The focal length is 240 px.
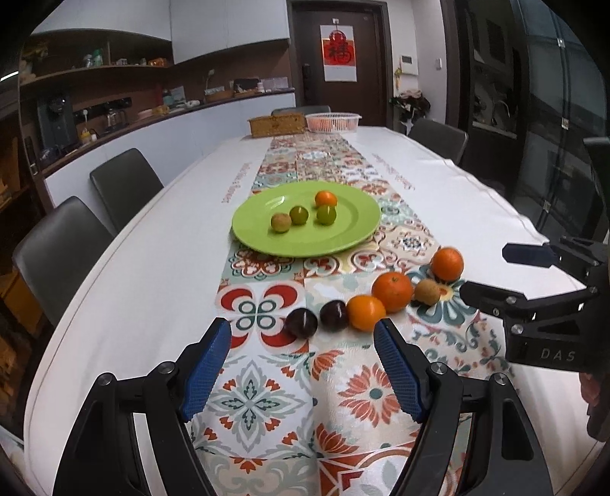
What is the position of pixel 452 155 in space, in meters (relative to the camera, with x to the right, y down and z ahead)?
(0.479, -0.306, 0.617)

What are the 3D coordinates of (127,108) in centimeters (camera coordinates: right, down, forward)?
(-138.5, -112.4, 120.8)

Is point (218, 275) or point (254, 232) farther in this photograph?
point (254, 232)

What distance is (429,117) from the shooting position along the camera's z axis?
174.6 centimetres

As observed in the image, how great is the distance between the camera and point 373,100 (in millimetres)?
2062

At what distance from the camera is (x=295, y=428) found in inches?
5.26

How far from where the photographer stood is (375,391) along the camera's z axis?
15.2cm

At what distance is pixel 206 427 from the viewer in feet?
0.432

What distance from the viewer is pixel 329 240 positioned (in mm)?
291

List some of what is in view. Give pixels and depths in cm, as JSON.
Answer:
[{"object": "green plate", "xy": [351, 237], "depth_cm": 28.4}, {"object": "tan fruit", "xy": [280, 222], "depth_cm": 31.3}, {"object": "wicker box", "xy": [277, 125], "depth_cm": 96.8}, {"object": "long white table", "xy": [152, 268], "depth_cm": 29.7}]

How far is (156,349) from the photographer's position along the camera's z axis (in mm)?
189

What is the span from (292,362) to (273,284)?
0.096 m

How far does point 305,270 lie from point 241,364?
0.130 meters

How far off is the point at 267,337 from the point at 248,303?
4.8cm

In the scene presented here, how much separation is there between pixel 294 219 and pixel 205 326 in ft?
0.612

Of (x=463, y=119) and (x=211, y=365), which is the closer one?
(x=211, y=365)

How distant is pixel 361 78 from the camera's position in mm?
1921

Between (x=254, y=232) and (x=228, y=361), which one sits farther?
(x=254, y=232)
